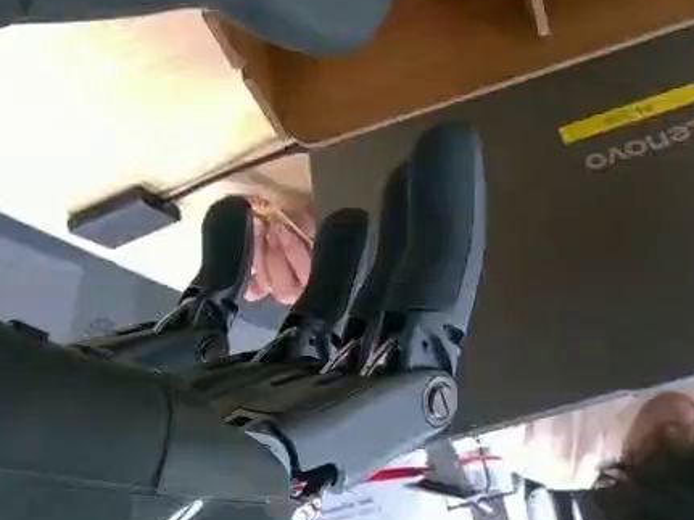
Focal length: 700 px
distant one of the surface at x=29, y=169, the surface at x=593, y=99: surface at x=29, y=169
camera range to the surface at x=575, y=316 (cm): 30
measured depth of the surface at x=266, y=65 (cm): 26
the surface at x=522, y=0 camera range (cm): 24
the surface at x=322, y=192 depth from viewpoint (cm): 41
